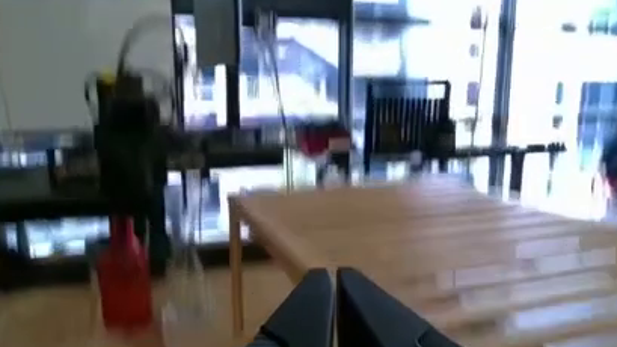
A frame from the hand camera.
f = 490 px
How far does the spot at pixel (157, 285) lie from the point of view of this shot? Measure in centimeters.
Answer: About 69.0 cm.
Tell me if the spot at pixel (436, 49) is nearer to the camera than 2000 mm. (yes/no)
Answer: No.
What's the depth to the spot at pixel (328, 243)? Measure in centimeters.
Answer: About 33.1 cm.
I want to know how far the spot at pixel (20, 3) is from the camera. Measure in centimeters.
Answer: About 279.2 cm.
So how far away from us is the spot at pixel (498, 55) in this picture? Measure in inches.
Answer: About 176.2 in.
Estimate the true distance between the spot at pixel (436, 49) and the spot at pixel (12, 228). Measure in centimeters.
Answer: About 386.4 cm.
